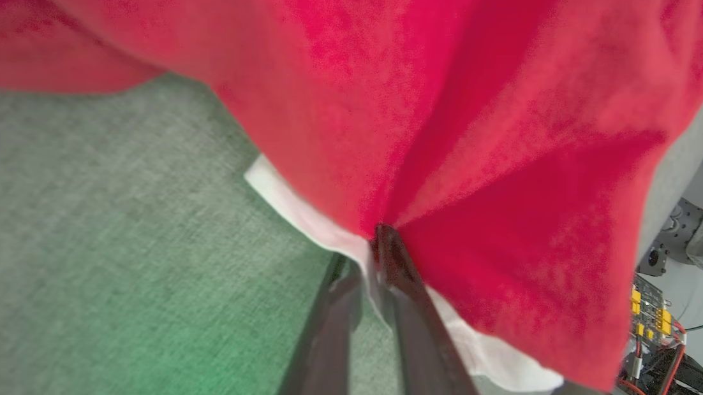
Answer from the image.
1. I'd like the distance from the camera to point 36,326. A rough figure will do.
79 millimetres
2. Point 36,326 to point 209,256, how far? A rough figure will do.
44 millimetres
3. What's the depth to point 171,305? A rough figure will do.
85 millimetres
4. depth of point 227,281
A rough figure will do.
87 millimetres
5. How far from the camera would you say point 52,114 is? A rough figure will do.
72 millimetres
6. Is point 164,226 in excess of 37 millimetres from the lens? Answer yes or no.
Yes
